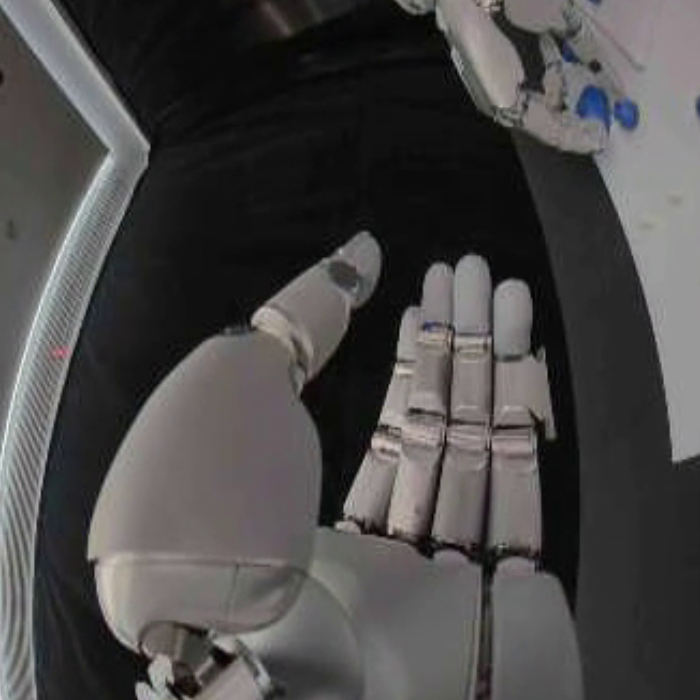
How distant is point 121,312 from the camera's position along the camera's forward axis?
0.936m

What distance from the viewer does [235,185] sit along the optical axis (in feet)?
3.273

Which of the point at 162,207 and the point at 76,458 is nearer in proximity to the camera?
the point at 76,458

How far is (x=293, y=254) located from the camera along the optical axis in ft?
2.665

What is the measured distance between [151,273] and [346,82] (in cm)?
101.5

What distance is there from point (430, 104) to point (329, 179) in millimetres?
440

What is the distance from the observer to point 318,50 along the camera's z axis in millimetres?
1025

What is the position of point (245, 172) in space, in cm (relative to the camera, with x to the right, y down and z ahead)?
(-39.2, -55.2, 100.9)

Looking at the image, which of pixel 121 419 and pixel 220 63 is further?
pixel 220 63

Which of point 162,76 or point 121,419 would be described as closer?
point 121,419

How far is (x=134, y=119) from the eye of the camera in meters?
1.157

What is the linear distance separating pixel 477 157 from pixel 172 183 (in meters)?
1.290

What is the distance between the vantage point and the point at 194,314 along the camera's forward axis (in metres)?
0.829

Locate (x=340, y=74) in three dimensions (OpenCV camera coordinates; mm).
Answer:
(-24, -978, 1085)

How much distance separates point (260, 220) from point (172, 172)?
0.750 meters

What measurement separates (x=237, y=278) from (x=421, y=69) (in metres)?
0.983

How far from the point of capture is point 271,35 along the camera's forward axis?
3.071 ft

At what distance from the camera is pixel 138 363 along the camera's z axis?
81.8cm

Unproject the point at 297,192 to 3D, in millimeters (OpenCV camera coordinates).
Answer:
(-166, -414, 897)

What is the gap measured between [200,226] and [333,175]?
51.7 cm

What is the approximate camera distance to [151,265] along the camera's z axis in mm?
978
